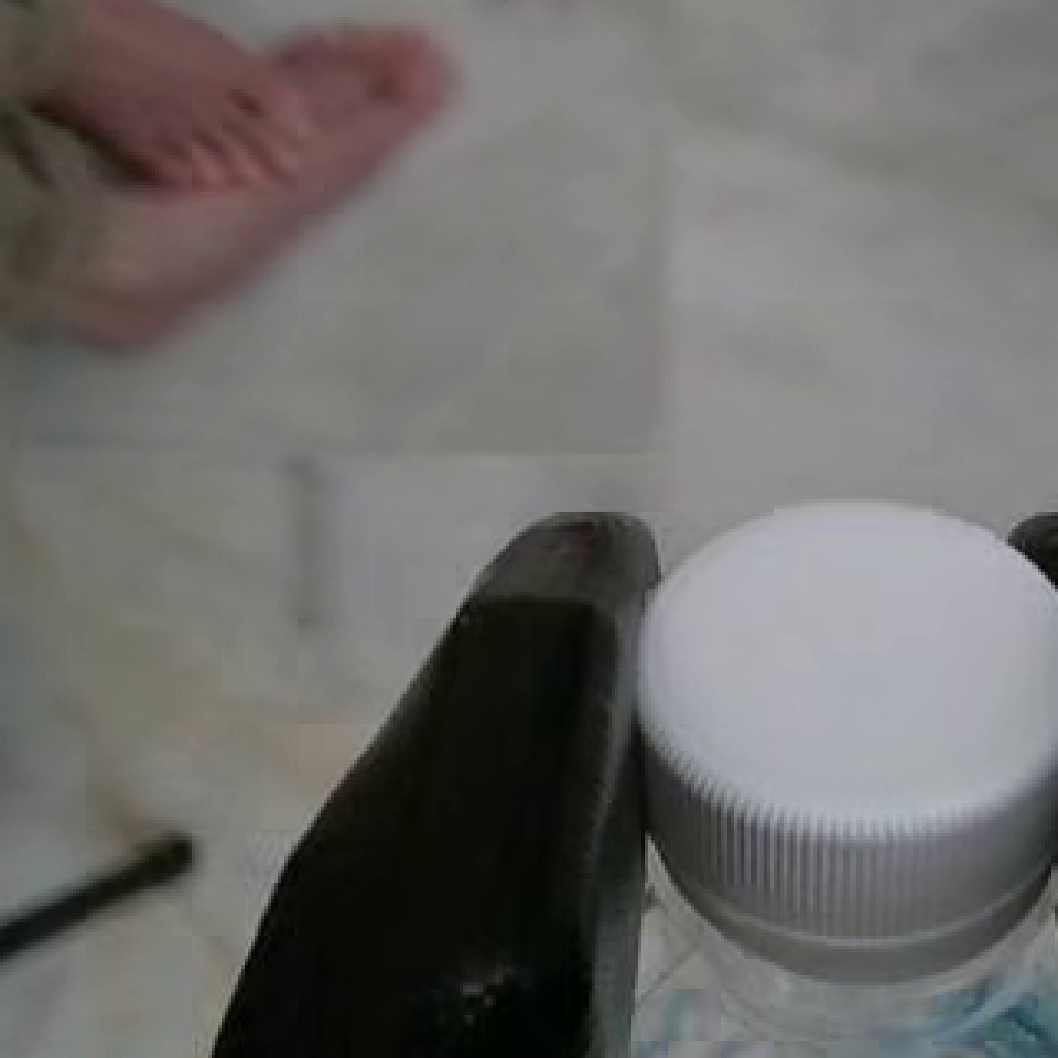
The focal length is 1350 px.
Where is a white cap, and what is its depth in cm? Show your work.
Position in the image: (857, 689)
Edge pixels: (862, 504), (862, 983)
Size in the image = 983 - 504 = 479 px
Actual size ≈ 3.0 cm
Depth = focal length * actual size / size in the image = 1350 * 3.0 / 479 = 8.5 cm
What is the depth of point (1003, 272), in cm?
67.1
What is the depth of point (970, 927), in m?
0.078
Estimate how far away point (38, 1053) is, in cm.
79.3
